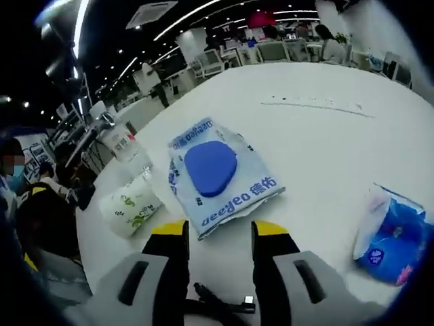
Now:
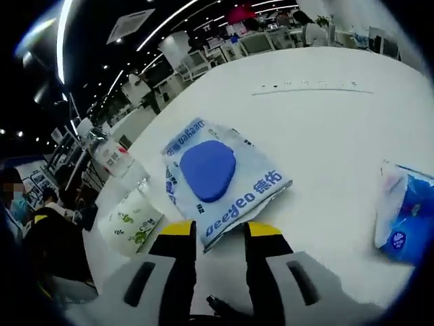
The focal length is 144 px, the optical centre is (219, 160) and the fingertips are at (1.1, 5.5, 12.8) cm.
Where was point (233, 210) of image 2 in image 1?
[229, 206]
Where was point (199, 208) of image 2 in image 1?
[198, 201]
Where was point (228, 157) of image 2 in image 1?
[230, 159]
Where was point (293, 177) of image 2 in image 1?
[286, 185]
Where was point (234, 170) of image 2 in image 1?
[235, 171]
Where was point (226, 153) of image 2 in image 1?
[229, 155]
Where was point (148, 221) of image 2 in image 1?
[148, 207]
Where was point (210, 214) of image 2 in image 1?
[207, 208]
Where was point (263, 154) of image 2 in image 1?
[263, 160]
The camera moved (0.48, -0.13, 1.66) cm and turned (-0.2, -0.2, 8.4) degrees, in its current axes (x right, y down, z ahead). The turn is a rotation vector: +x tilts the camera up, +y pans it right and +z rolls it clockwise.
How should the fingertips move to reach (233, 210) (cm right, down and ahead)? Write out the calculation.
Match in image 1: (229, 206)
Lens distortion: small
Without the rotation = (229, 206) rotated by (0.2, 0.2, -8.4) degrees = (236, 203)
Parallax in y = 203 − 210 = -7 px, too small to triangulate
Depth ≈ 12.6 cm
Right of the camera ≈ 1.2 cm
Down from the camera ≈ 4.6 cm
From the fingertips = (right, down, depth) − fingertips = (1.2, 4.6, 12.6) − (1.1, 5.5, 12.8) = (0.1, -0.9, -0.2) cm
Is that point where the fingertips would close? yes
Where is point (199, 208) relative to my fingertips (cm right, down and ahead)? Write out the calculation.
Match in image 1: (198, 201)
Lens distortion: small
Without the rotation = (198, 201) rotated by (0.2, 0.2, -8.4) degrees = (205, 203)
Parallax in x = 205 − 199 = 6 px, too small to triangulate
Depth ≈ 15.7 cm
Right of the camera ≈ -2.3 cm
Down from the camera ≈ 5.5 cm
From the fingertips = (right, down, depth) − fingertips = (-2.3, 5.5, 15.7) − (1.1, 5.5, 12.8) = (-3.4, 0.0, 2.9) cm
Is that point where the fingertips would close? no
